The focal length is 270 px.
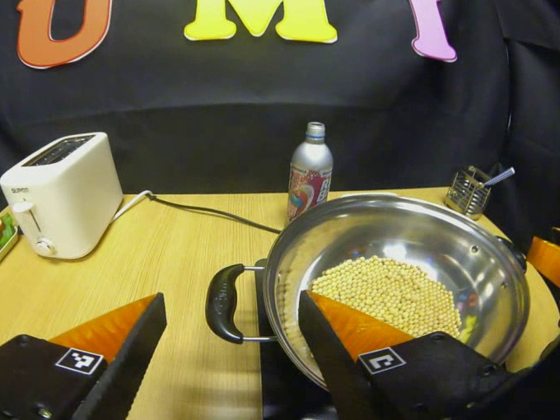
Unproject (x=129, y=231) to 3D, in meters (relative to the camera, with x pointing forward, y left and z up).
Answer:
(0.382, 0.244, -0.044)

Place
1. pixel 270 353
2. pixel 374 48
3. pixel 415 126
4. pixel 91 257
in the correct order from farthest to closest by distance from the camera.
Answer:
pixel 415 126
pixel 374 48
pixel 91 257
pixel 270 353

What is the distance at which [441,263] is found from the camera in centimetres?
26.7

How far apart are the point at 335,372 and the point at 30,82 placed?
30.18 inches

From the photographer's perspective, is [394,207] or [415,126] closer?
[394,207]

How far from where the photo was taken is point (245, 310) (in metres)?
0.275

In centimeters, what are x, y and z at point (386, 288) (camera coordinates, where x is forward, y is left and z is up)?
(25.0, -11.4, -9.4)

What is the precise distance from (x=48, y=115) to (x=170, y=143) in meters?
0.330

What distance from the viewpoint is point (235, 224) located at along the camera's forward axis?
0.422 m

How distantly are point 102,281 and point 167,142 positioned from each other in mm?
377

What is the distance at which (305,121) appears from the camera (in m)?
0.564

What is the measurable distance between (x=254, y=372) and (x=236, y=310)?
8.7 centimetres

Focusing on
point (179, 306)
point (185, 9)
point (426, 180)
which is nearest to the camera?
point (179, 306)

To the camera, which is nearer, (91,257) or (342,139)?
(91,257)

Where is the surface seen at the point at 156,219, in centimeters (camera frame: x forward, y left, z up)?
(41.5, 20.9, -2.2)

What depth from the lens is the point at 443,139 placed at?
0.614 m

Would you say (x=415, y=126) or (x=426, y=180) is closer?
(x=415, y=126)

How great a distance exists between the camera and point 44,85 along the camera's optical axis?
13.87 inches

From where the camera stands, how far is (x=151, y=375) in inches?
7.24

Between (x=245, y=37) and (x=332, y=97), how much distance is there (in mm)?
248

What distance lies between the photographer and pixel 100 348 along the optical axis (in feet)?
0.244

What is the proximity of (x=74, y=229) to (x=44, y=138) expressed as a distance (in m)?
0.383

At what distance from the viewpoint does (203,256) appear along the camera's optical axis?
0.354 m
